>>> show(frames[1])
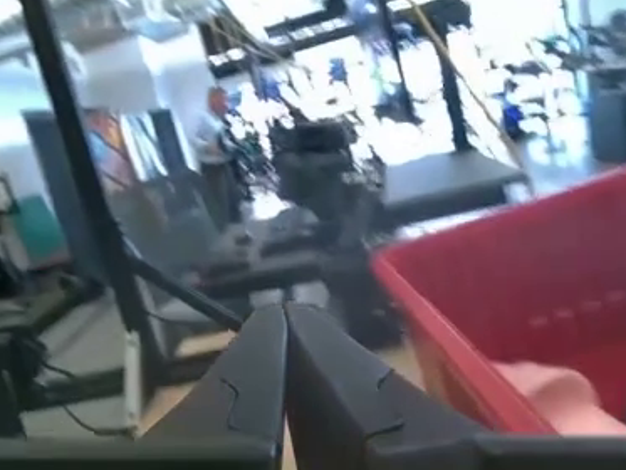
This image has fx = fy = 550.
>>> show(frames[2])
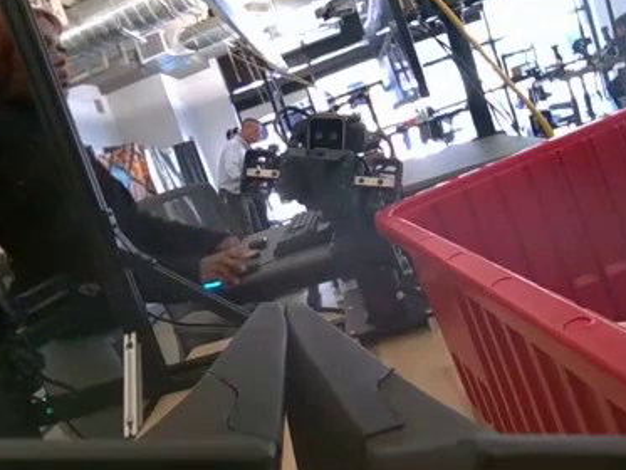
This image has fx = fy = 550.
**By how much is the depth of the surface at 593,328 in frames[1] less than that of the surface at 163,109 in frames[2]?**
484.6 cm.

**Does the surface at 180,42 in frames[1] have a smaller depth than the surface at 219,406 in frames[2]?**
No.

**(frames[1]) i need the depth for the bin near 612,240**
67.5 cm.

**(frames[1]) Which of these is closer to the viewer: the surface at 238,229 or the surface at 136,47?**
The surface at 238,229.

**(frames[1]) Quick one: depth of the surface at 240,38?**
569.8 cm.

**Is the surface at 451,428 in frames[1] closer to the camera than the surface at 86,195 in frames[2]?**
Yes.

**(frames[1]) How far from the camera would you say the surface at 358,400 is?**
6.9 cm.

